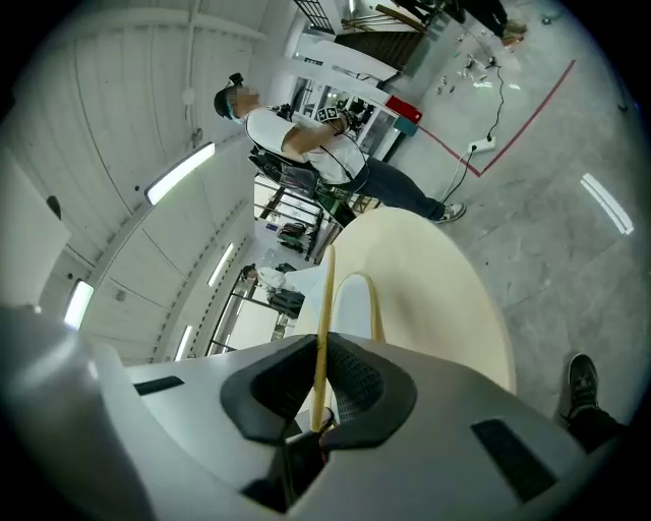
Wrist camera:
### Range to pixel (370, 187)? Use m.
0.81 m

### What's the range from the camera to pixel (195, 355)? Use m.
3.27 m

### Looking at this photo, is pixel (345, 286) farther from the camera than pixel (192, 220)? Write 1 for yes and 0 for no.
0

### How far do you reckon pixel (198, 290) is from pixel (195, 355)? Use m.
2.13 m

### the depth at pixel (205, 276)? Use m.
3.41 m

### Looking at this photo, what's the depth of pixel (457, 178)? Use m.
0.88 m

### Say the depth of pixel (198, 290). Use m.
3.21 m

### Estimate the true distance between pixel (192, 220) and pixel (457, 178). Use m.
3.69 m

